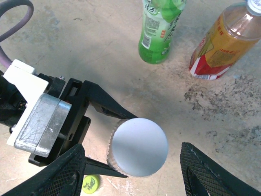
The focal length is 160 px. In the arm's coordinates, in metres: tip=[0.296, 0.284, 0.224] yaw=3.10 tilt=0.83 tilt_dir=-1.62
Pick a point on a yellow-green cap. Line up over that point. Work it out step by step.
Yellow-green cap: pixel (90, 184)
Where the gripper would land: (132, 153)
Error right in the picture ≈ -0.073 m
Error up in the picture ≈ -0.051 m
Picture right, in the arm's axes = (cos(yaw), sin(yaw)) = (cos(3.10), sin(3.10)) = (-0.999, 0.042)
Picture up, in the arm's axes = (-sin(yaw), cos(yaw)) = (-0.042, -0.999)
Move = error right × picture right + error up × picture up = -0.073 × (-0.999, 0.042) + (-0.051) × (-0.042, -0.999) = (0.075, 0.048) m
Goal = tip + move = (0.296, 0.284) + (0.075, 0.048) = (0.371, 0.332) m
Length of the move = √(0.075² + 0.048²) = 0.089 m
Lined up to begin with (within 0.02 m)? 0.089 ≥ 0.02, so no
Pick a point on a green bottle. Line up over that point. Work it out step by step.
Green bottle: pixel (157, 32)
Where the gripper would land: (132, 153)
Error right in the picture ≈ 0.042 m
Error up in the picture ≈ 0.190 m
Picture right, in the arm's axes = (cos(yaw), sin(yaw)) = (cos(3.10), sin(3.10)) = (-0.999, 0.042)
Picture up, in the arm's axes = (-sin(yaw), cos(yaw)) = (-0.042, -0.999)
Move = error right × picture right + error up × picture up = 0.042 × (-0.999, 0.042) + 0.190 × (-0.042, -0.999) = (-0.050, -0.188) m
Goal = tip + move = (0.296, 0.284) + (-0.050, -0.188) = (0.246, 0.096) m
Length of the move = √((-0.050)² + (-0.188)²) = 0.195 m
Lined up to begin with (within 0.02 m)? 0.195 ≥ 0.02, so no
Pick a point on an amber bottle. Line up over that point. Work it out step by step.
Amber bottle: pixel (222, 45)
Where the gripper would land: (132, 153)
Error right in the picture ≈ 0.136 m
Error up in the picture ≈ 0.153 m
Picture right, in the arm's axes = (cos(yaw), sin(yaw)) = (cos(3.10), sin(3.10)) = (-0.999, 0.042)
Picture up, in the arm's axes = (-sin(yaw), cos(yaw)) = (-0.042, -0.999)
Move = error right × picture right + error up × picture up = 0.136 × (-0.999, 0.042) + 0.153 × (-0.042, -0.999) = (-0.142, -0.147) m
Goal = tip + move = (0.296, 0.284) + (-0.142, -0.147) = (0.154, 0.137) m
Length of the move = √((-0.142)² + (-0.147)²) = 0.204 m
Lined up to begin with (within 0.02 m)? 0.204 ≥ 0.02, so no
